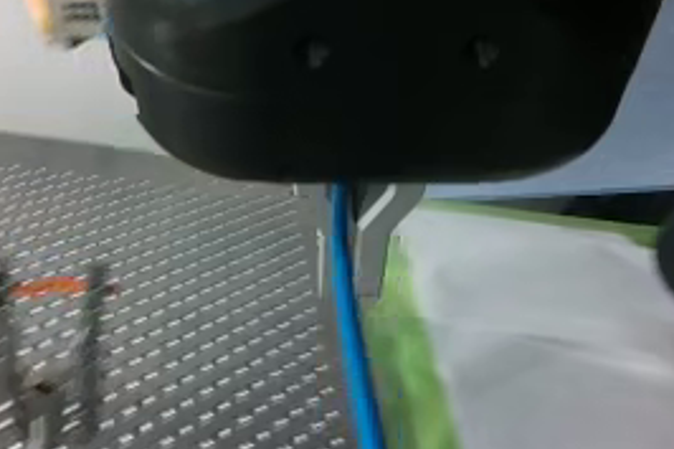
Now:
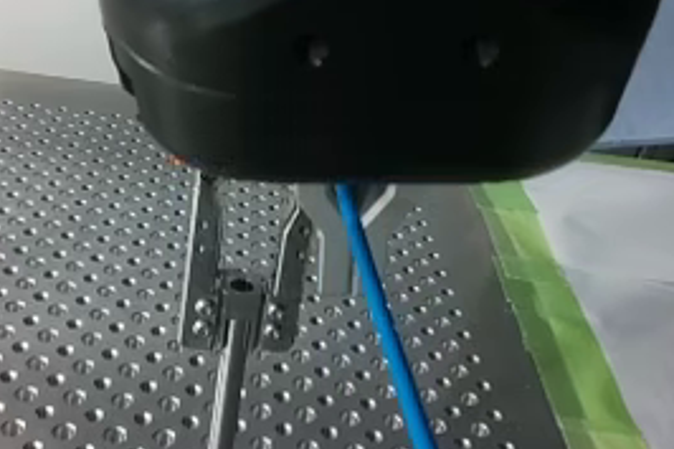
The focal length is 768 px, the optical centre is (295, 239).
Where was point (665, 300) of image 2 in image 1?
[520, 352]
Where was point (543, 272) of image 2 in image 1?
[407, 326]
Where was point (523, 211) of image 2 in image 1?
[397, 265]
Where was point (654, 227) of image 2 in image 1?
[523, 279]
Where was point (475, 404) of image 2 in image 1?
out of view
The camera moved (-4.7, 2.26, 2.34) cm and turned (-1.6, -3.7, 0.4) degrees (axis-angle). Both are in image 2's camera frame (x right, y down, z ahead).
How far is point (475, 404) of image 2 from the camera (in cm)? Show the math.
Same point in image 1: out of view, so can't triangulate
Estimated depth ≈ 36.4 cm
